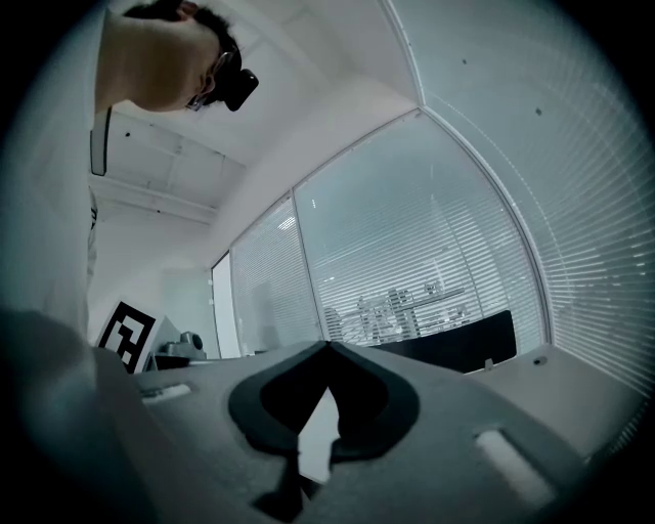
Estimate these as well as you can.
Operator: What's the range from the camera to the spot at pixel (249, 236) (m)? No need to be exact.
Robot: It's about 1.5 m away.
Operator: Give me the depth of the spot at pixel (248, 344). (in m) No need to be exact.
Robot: 1.4 m.
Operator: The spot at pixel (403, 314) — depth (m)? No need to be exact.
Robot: Approximately 0.7 m.
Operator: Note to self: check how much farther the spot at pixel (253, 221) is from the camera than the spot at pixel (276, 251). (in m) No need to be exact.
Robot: The spot at pixel (253, 221) is farther by 0.3 m.
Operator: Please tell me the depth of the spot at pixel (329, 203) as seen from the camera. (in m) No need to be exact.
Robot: Looks like 1.0 m.
